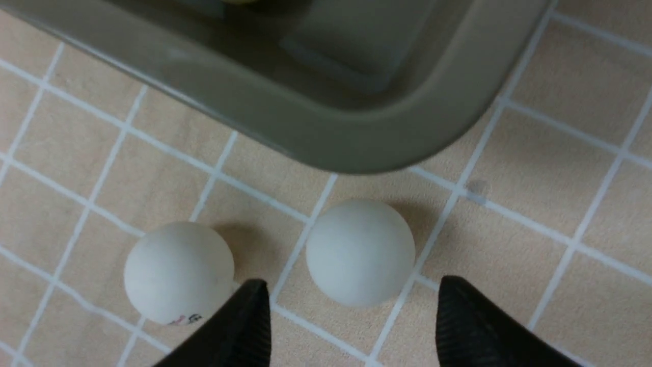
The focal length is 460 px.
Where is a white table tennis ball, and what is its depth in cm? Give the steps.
Position in the image: (360, 241)
Opposite edges: (306, 253), (414, 253)
Size in pixels = 414 − 306 = 108 px
Real size ≈ 3.9 cm
Depth = focal length × real size / size in pixels = 460 × 3.9 / 108 = 16.6 cm
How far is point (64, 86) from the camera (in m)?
0.215
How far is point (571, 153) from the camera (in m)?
0.180
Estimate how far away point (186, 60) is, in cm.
11.2
